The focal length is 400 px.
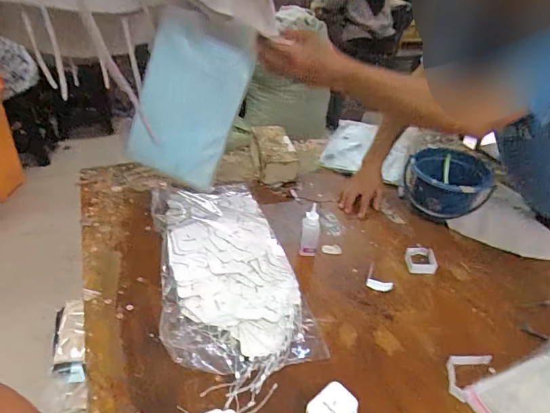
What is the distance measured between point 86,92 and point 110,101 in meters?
0.148

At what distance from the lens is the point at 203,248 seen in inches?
32.05

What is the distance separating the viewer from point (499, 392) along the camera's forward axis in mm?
650

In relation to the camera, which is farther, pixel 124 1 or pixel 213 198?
pixel 213 198

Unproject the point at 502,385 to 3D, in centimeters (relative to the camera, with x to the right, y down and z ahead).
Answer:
(37.5, 29.5, 65.7)

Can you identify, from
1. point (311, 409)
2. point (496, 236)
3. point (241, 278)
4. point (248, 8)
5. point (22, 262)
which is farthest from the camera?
point (22, 262)

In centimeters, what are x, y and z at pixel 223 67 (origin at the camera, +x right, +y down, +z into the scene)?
(-9.2, -24.8, 71.1)

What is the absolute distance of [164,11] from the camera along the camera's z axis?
2.226 ft

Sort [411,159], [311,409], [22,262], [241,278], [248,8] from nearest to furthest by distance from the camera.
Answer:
[311,409] → [248,8] → [241,278] → [411,159] → [22,262]

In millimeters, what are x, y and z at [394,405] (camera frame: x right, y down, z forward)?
(190, 316, 633)

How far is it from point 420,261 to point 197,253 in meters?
0.487

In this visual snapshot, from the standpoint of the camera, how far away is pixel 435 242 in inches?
37.19

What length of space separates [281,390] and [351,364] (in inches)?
5.22

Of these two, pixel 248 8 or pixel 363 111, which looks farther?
pixel 363 111

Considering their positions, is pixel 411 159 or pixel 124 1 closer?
pixel 124 1

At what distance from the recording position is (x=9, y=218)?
210.3cm

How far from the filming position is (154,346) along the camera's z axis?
2.259ft

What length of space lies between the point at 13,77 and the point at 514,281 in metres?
2.378

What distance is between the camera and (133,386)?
633 mm

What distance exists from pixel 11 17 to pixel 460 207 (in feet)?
3.267

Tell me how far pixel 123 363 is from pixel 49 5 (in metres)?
0.564

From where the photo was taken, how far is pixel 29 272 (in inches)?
79.66

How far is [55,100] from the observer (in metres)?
2.379
